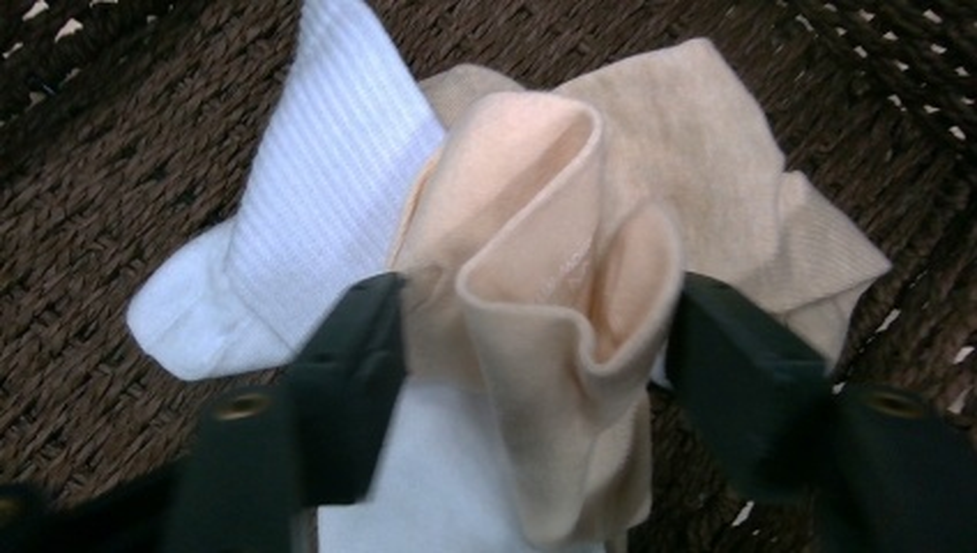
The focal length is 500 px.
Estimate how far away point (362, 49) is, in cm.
12.5
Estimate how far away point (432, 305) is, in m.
0.097
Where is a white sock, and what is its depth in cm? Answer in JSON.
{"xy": [229, 307], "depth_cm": 13.7}
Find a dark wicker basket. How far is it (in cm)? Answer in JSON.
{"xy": [137, 100], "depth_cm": 15.5}
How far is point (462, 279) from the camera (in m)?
0.082
